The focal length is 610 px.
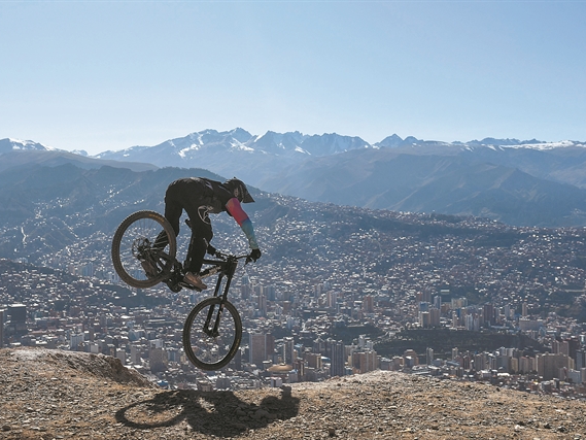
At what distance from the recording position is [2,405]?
356 inches

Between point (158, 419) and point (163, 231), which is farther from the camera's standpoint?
point (163, 231)

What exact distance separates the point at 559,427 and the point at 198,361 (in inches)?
240

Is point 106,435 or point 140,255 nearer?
point 106,435

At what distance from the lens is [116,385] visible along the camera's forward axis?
34.4 feet

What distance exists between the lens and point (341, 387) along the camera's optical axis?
35.4ft

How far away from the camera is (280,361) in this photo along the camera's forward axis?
1553 inches

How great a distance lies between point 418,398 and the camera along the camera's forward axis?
1005 cm

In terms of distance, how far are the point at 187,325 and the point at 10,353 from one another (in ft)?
13.2

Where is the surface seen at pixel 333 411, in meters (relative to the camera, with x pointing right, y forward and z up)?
(0.60, 9.12, -2.86)

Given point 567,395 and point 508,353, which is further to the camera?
point 508,353

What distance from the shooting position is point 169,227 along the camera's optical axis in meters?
10.8

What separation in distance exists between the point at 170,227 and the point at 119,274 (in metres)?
1.20

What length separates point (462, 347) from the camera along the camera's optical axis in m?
64.9

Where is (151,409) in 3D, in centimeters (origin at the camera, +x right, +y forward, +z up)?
(-206, 897, -277)

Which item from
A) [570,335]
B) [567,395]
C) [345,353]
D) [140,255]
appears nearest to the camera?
[140,255]

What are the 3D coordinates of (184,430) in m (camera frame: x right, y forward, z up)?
(-1.44, 8.17, -2.80)

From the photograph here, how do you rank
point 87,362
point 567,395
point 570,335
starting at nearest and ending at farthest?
point 87,362 → point 567,395 → point 570,335

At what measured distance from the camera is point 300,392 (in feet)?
34.0

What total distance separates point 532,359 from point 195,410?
41153 millimetres

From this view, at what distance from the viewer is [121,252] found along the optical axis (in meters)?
11.0

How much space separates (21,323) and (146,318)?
51.5 ft

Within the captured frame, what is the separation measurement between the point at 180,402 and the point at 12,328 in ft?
171
